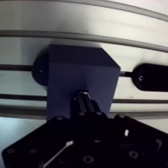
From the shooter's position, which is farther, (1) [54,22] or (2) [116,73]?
(1) [54,22]

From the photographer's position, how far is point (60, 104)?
0.19 m

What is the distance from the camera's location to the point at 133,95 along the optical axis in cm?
29.0

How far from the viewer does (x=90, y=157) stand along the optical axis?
8.4 cm

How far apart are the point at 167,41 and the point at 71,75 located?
0.594 feet

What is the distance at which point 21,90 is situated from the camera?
24.6cm

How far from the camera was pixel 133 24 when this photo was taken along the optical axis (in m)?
0.23

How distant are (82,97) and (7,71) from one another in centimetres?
12.5

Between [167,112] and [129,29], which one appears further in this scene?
[167,112]

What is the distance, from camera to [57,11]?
20.4cm

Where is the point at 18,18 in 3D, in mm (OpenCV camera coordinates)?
(-81, -86, 197)

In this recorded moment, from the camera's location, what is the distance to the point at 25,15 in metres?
0.20

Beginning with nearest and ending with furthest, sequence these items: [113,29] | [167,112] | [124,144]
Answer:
[124,144], [113,29], [167,112]

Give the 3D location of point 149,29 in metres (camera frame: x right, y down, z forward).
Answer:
(0.101, -0.080, 0.237)

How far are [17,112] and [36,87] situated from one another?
2.20 inches

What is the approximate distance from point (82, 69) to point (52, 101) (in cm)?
4.7

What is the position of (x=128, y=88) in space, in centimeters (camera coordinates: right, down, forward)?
(7.4, 0.8, 28.0)

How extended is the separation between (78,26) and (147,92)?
0.17 m

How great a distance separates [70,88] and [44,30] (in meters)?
0.09

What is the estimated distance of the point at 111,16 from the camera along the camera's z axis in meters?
0.22

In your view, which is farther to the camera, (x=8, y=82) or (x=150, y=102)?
(x=150, y=102)

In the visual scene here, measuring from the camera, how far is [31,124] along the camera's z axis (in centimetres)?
26.6

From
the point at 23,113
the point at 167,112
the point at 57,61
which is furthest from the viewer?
the point at 167,112
